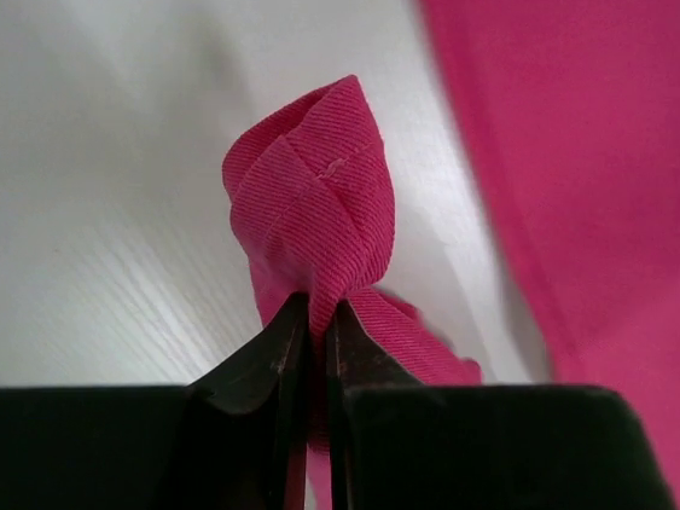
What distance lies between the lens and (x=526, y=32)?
0.656 feet

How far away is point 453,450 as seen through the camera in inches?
1.22

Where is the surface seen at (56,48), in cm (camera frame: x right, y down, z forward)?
(-10.3, -7.4, 16.9)

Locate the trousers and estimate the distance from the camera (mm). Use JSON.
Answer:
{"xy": [313, 203], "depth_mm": 130}

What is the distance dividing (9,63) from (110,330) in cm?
11.4

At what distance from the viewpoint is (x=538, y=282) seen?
247mm

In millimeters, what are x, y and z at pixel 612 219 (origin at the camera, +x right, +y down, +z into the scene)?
(140, -18, 241)

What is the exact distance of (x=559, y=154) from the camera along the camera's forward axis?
223 mm

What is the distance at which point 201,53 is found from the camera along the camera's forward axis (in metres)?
0.179

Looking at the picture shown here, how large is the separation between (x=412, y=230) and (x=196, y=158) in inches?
4.08

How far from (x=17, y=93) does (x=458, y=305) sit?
8.53 inches

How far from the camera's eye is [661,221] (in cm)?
24.7

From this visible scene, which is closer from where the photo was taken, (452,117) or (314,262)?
(314,262)

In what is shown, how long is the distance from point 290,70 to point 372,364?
139mm

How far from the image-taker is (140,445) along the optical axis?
3.1cm

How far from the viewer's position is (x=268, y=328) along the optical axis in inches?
4.41

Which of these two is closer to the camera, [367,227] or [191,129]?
[367,227]

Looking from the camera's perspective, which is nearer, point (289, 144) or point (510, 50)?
point (289, 144)
